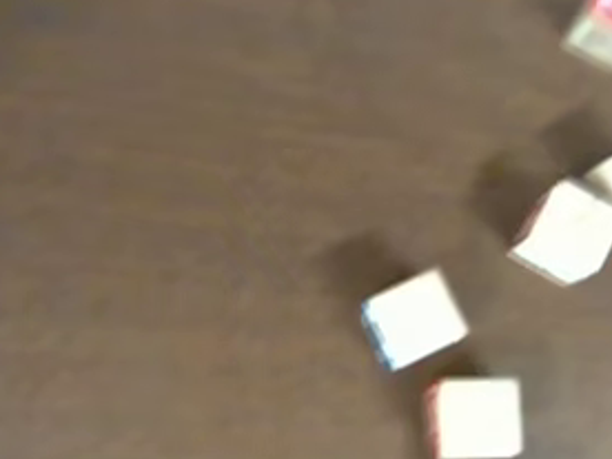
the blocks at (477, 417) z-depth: 0.276m
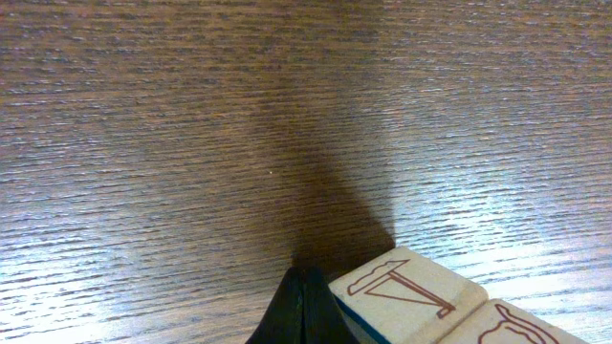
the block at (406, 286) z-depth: 0.082m
